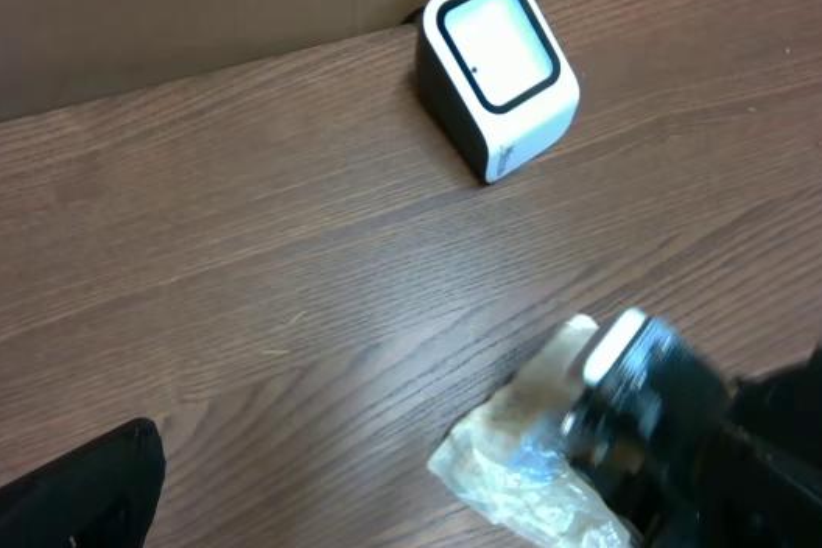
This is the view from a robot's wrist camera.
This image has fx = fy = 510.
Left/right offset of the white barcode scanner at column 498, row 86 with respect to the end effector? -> 0.053 m right.
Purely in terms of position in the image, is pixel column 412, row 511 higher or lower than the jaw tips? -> Lower.
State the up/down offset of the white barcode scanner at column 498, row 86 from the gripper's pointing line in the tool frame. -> 0.032 m up.
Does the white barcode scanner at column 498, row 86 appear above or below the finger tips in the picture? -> Above.
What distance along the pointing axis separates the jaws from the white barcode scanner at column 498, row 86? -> 0.302 m.
